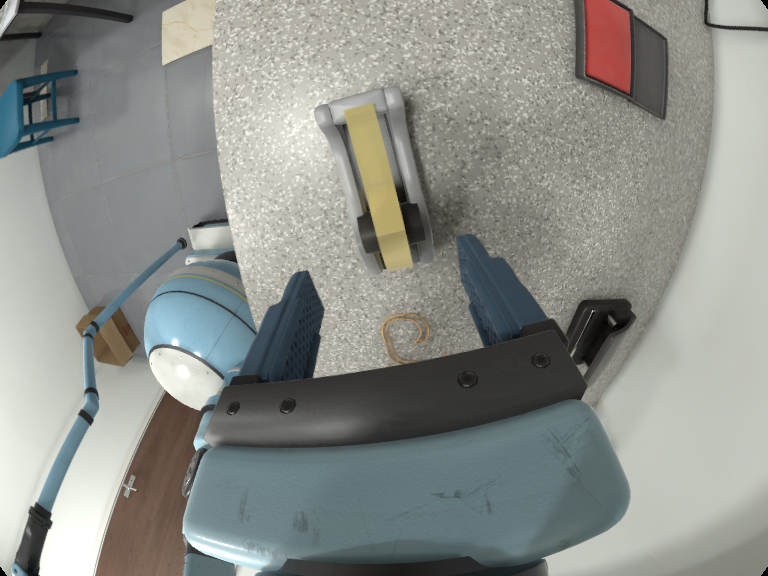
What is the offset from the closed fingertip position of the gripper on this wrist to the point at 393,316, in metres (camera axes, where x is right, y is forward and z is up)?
(0.009, 0.156, -0.038)

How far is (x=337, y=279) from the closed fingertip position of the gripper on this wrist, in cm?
14.1

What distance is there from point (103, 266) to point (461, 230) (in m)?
2.167

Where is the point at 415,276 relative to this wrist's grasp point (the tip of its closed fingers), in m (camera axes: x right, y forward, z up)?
(0.031, 0.133, 0.005)

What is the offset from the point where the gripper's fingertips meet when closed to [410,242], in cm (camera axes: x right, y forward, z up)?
(1.9, 5.7, 2.7)

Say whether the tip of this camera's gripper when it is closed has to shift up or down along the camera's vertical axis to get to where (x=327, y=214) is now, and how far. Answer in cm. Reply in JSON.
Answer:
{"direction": "up", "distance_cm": 5.9}

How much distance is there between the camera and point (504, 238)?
0.867 feet

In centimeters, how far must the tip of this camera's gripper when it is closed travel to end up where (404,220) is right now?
6.3

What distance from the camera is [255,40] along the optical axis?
0.158m

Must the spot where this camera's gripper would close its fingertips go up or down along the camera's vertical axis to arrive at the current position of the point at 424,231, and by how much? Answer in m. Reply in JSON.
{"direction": "up", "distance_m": 0.034}

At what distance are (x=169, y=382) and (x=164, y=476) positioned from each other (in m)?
1.031

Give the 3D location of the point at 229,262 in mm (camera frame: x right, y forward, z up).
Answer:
(-506, 841, 84)

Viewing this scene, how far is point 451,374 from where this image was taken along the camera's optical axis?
6.1 centimetres

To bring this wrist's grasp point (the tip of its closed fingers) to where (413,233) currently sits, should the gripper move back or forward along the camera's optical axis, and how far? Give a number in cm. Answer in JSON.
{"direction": "forward", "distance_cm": 4.9}

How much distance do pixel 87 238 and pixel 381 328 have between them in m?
2.122

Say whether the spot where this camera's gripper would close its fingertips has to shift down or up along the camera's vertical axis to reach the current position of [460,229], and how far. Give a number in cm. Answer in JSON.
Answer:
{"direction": "up", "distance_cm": 4.8}

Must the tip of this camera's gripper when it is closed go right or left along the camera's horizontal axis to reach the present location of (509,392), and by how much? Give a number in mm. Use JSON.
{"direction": "right", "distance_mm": 25}

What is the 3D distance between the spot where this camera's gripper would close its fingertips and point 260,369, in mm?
85

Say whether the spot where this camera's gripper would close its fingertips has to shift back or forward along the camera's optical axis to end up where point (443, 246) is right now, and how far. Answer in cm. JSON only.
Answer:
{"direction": "forward", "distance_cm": 11.5}

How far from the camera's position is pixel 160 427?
1.246 metres
